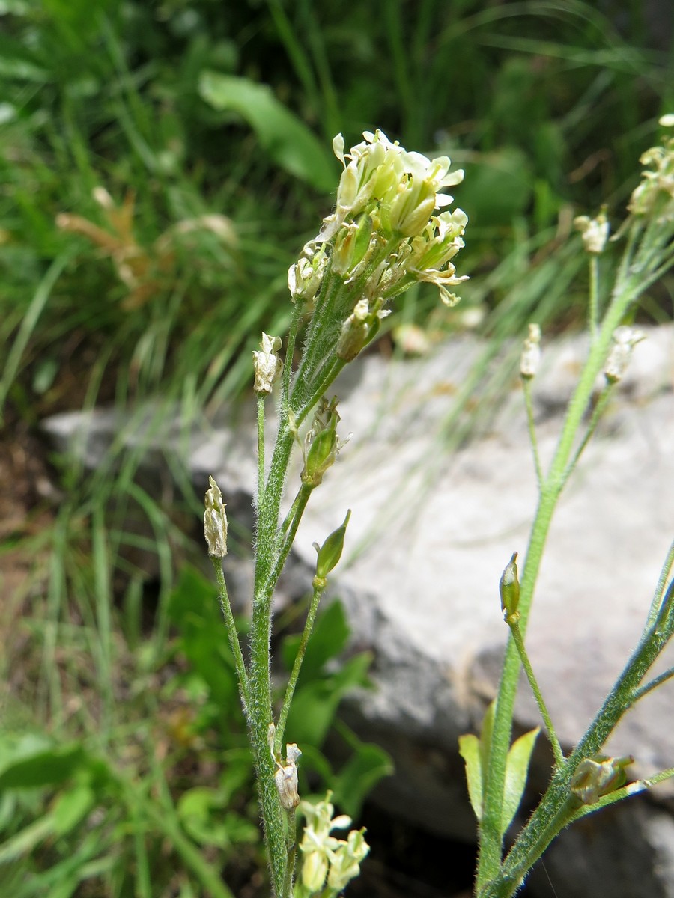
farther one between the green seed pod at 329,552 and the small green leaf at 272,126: small green leaf
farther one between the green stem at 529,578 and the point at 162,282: point at 162,282
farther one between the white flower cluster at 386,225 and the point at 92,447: point at 92,447
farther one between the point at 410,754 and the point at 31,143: point at 31,143
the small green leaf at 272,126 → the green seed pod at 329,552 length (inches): 8
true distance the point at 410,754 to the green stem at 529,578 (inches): 5
